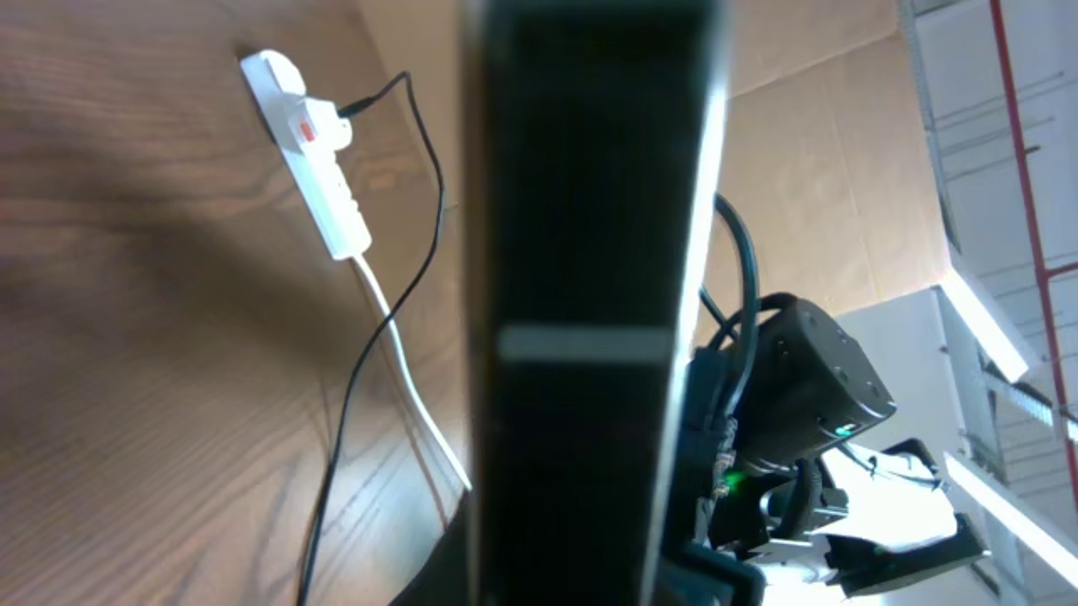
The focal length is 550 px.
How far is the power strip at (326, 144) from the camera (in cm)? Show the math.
Real size ~ 6.8 cm
Opposite edges: (287, 164), (350, 133)
Apparent size = sqrt((350 - 287)**2 + (164 - 133)**2) = 70 px
Distance = focal length * real size / apparent size = 550 * 6.8 / 70 = 53.4 cm
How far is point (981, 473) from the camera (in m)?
2.905
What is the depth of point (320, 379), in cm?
47.4
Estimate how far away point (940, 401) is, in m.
3.218
